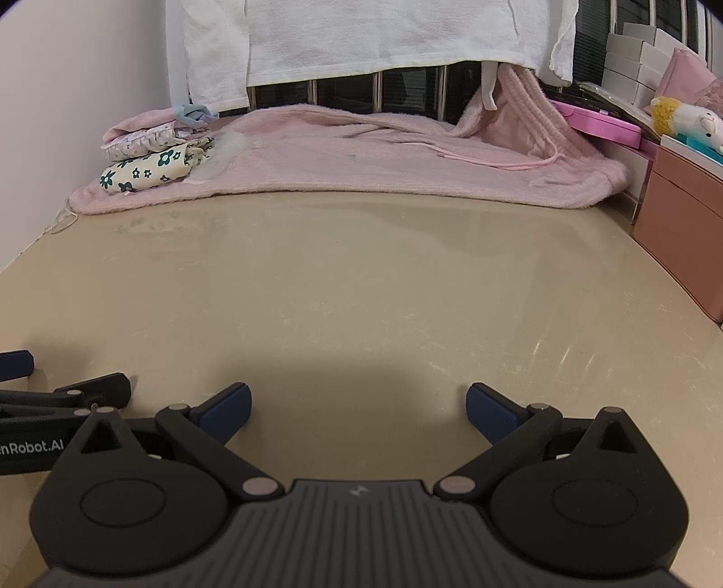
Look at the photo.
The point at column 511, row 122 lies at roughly 50.5 centimeters from the camera.
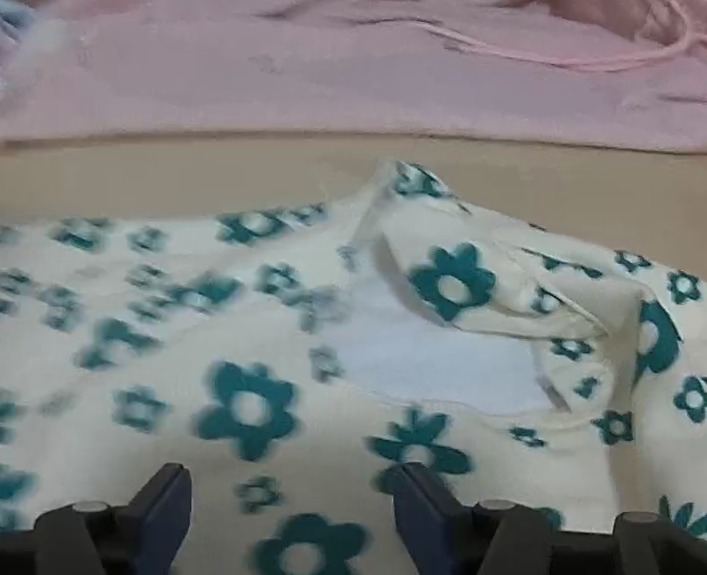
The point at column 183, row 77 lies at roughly 43.7 centimeters from the camera.
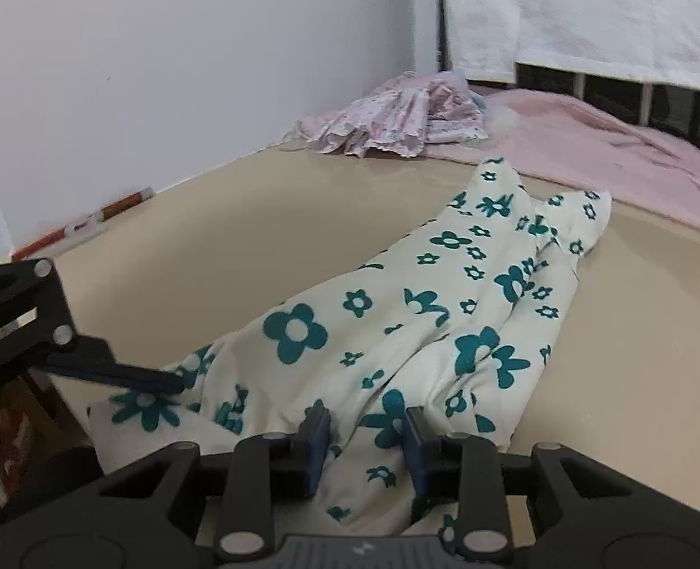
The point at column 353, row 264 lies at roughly 31.3 centimeters from the camera.
